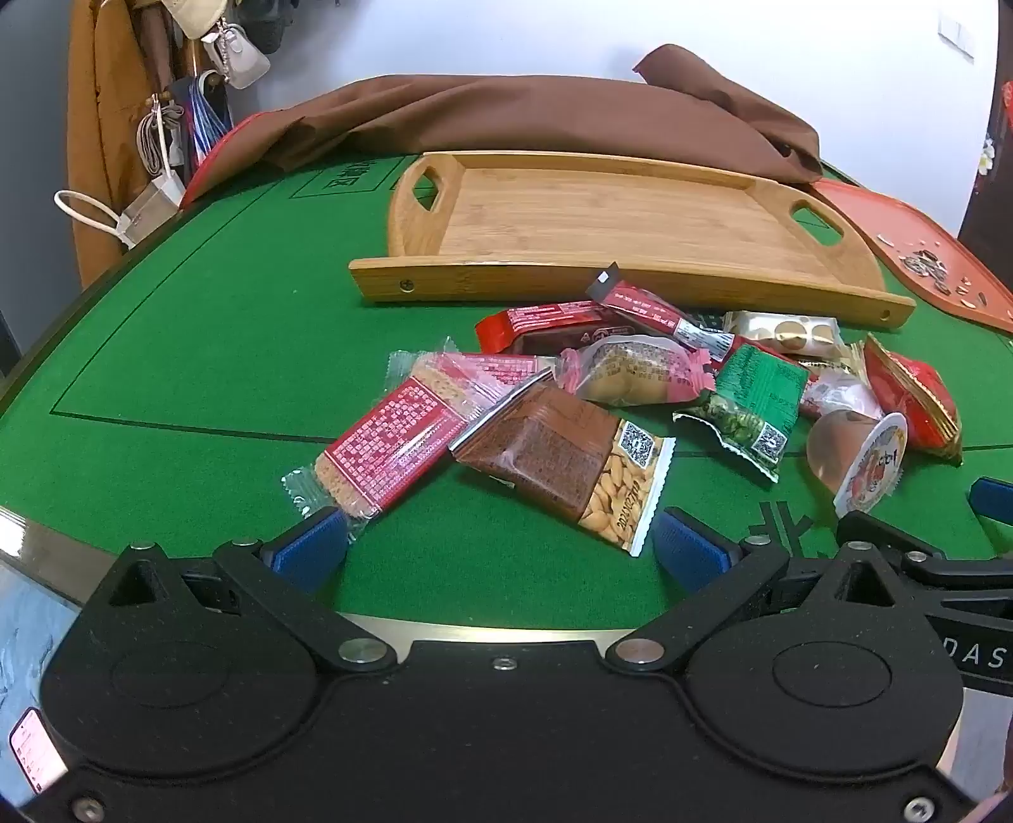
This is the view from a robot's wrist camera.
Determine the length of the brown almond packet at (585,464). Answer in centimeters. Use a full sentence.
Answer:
Taking its longest dimension, the brown almond packet at (585,464) measures about 7 cm.
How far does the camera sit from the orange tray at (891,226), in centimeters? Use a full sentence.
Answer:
Measured from the camera, the orange tray at (891,226) is 43 cm away.
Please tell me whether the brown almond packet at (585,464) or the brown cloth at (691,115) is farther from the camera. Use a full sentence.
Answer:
Of the brown almond packet at (585,464) and the brown cloth at (691,115), the one with the larger depth is the brown cloth.
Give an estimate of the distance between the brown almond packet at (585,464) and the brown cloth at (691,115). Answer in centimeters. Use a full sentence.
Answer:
The brown cloth at (691,115) lies at a distance from the brown almond packet at (585,464) of about 59 cm.
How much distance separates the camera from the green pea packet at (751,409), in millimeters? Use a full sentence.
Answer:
Measured from the camera, the green pea packet at (751,409) is 169 mm away.
